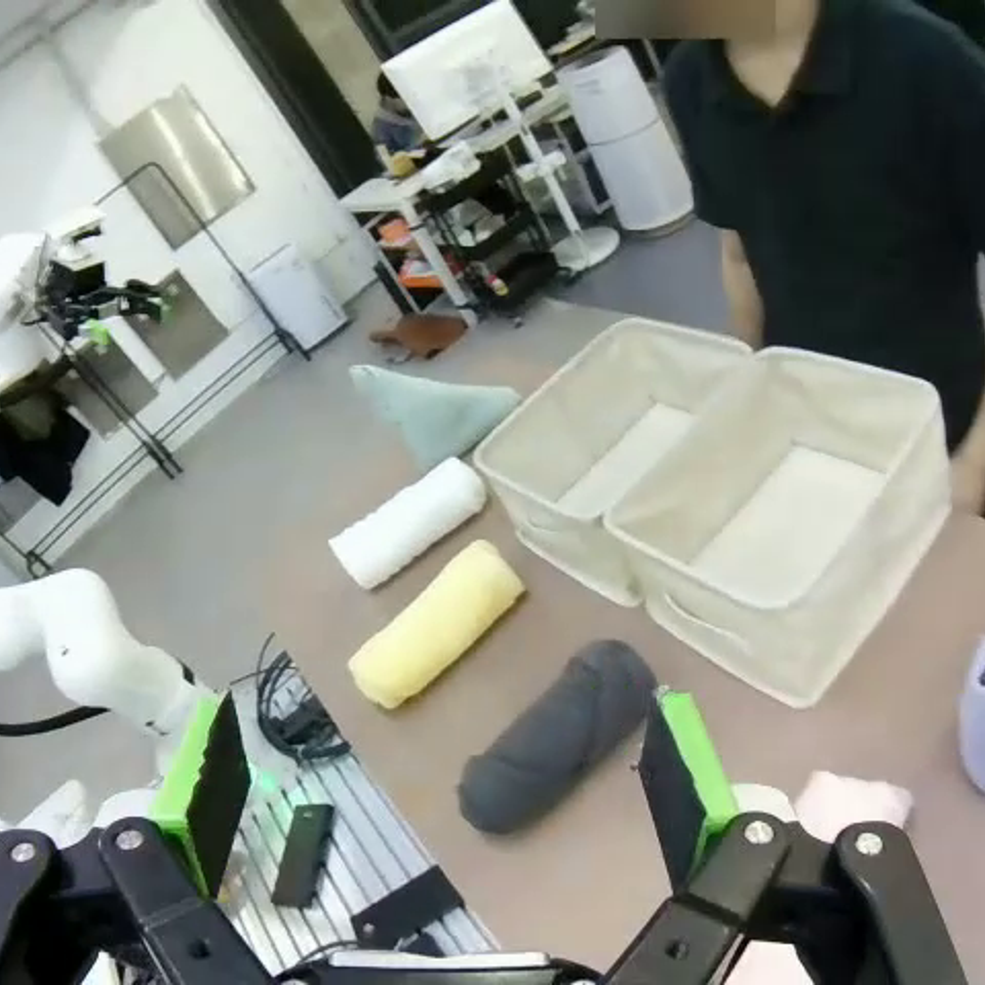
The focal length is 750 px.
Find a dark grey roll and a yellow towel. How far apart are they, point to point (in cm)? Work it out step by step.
Dark grey roll: pixel (602, 696), depth: about 62.6 cm
Yellow towel: pixel (479, 585), depth: about 81.8 cm
Gap across the image: about 12.4 cm
Depth gap = 81.8 - 62.6 = 19.2 cm
Total distance = sqrt(gap across the image^2 + depth gap^2) = sqrt(12.4^2 + 19.2^2) = 22.9 cm
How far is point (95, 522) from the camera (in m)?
4.14
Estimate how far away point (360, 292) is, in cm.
447.5
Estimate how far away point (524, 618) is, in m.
0.83
